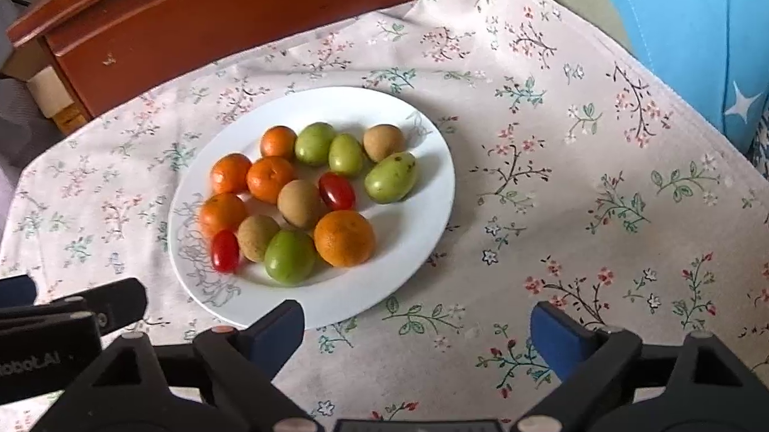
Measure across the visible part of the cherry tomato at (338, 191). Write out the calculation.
Actual span ≈ 2.3 cm
Edges: (319, 191), (354, 191)
Apparent span = 354 - 319 = 35 px
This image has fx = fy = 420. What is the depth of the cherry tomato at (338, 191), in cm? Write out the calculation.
Distance from the camera = focal length · actual span / apparent span = 420 · 2.3 / 35 = 27.6 cm
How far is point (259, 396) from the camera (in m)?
0.06
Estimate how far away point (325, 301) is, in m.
0.23
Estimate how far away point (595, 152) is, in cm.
27.3
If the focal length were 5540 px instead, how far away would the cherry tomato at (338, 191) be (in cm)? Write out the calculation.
Distance from the camera = focal length · actual span / apparent span = 5540 · 2.3 / 35 = 364.1 cm
